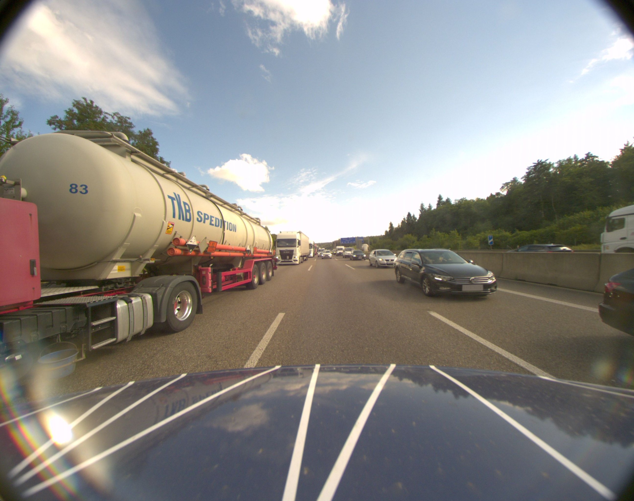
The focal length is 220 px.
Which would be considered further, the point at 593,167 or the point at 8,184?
the point at 593,167

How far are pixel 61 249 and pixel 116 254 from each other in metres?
0.58

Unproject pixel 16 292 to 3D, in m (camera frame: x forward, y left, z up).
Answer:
(2.31, 3.13, -0.41)

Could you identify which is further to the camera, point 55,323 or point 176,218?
point 176,218

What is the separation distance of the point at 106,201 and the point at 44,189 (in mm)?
662

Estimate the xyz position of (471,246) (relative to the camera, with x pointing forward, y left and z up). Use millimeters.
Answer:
(44718, -30720, 1289)

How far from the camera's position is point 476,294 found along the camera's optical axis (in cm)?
583

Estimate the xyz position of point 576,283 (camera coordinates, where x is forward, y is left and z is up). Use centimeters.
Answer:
(726, -841, -101)

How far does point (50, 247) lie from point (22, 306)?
1.07 meters

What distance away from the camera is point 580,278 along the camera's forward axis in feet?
23.5

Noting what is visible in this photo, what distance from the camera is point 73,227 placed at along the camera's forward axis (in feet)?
10.1

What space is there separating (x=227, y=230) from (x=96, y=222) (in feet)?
13.2

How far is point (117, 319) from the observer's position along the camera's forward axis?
312 centimetres

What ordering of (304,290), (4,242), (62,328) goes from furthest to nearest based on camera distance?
(304,290), (62,328), (4,242)

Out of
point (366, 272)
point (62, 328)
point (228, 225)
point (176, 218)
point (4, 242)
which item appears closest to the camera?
point (4, 242)

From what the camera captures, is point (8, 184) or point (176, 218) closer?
point (8, 184)

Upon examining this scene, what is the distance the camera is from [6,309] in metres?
2.23

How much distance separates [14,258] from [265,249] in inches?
378

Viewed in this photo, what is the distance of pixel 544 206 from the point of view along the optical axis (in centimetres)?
6488

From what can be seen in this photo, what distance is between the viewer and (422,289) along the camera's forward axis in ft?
23.6

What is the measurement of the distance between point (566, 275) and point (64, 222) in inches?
503

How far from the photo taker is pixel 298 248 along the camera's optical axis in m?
24.4

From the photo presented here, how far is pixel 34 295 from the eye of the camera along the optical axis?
2.51 meters
